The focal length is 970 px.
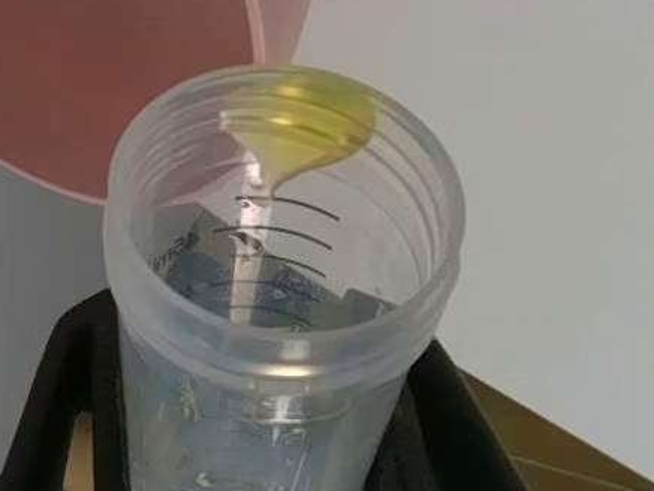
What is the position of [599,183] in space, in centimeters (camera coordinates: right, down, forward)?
(7.2, -1.6, 28.0)

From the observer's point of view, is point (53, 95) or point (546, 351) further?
point (546, 351)

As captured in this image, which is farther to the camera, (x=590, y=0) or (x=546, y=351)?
(x=546, y=351)

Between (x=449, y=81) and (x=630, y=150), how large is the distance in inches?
1.97

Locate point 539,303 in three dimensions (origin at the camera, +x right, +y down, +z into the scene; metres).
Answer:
(0.067, 0.020, 0.331)

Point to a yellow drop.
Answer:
(300, 114)

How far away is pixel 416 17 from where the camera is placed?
267 mm

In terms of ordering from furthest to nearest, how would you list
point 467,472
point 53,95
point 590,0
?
1. point 53,95
2. point 590,0
3. point 467,472

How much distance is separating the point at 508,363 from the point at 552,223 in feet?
0.27

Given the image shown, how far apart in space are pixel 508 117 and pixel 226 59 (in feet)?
0.26

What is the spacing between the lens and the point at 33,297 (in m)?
0.65

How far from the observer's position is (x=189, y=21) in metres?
0.26

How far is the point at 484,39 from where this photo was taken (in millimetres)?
263

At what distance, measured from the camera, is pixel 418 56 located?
27.7 cm

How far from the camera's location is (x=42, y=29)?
0.900ft

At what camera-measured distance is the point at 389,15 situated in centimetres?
27.2

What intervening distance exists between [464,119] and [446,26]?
31mm

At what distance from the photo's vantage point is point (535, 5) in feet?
0.81
